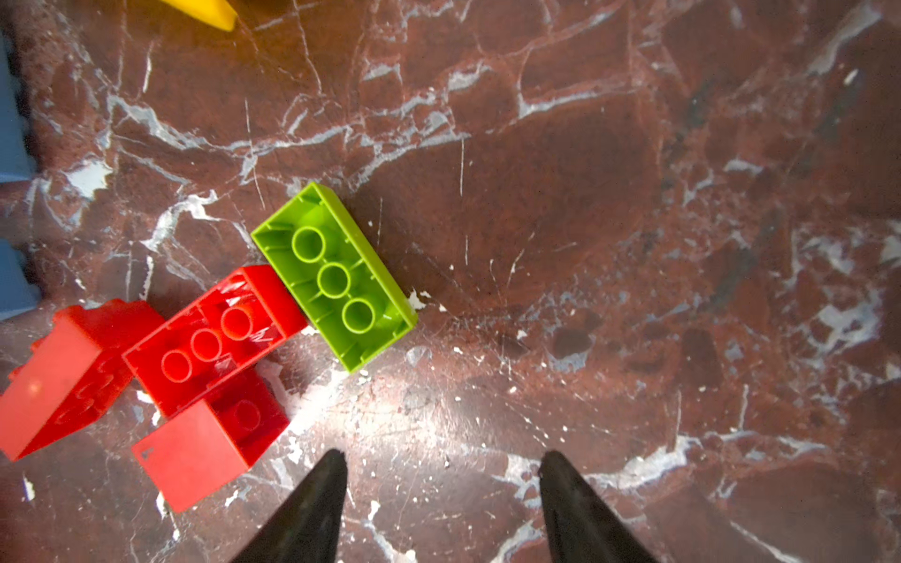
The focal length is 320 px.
How much does the wrist need to advance for the fingertips to be even with the red lego @ 245,315 in inches? A rough figure will do. 2
how much do i slide the jaws over and up or down so they're lined up on the red lego @ 245,315
In inches, please. A rough figure will do. 3 left, then 1 up
